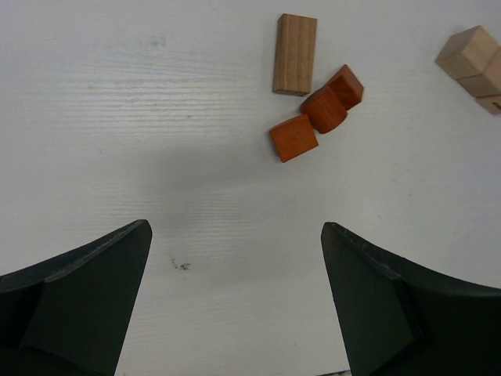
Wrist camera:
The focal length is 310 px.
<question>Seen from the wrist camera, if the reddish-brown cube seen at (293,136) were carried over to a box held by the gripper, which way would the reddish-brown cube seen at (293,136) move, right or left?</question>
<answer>left</answer>
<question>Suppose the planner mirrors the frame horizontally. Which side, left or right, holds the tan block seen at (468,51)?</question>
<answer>left</answer>
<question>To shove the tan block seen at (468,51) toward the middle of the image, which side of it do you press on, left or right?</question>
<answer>right</answer>
